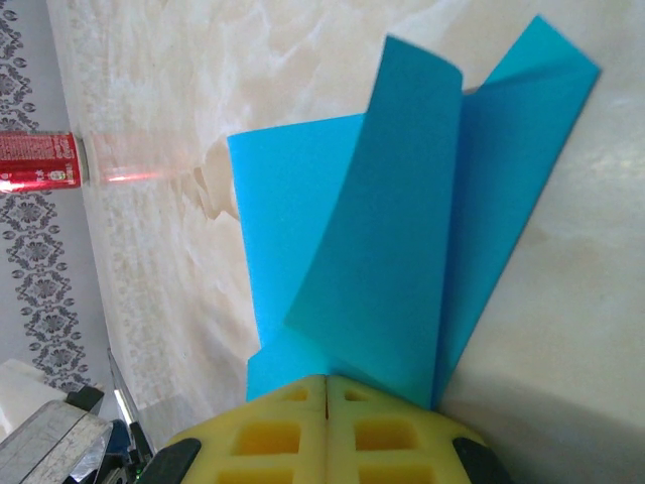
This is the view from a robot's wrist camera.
the spot at pixel <422, 244> depth from viewpoint: 0.065 metres
line length the spot at pixel <409, 380> to the spot at pixel <422, 244>: 0.028 metres
Euclidean the spot at pixel <353, 376>–the spot at pixel <54, 214>: 0.657 metres
line length the spot at pixel <300, 416> to the spot at pixel <361, 55>: 0.067 metres
farther from viewpoint the spot at pixel <409, 380> vs the spot at pixel <54, 214>: the spot at pixel <54, 214>
the spot at pixel <353, 376> z-depth: 0.085 metres
camera-to-spot at pixel <361, 55> distance: 0.074 metres
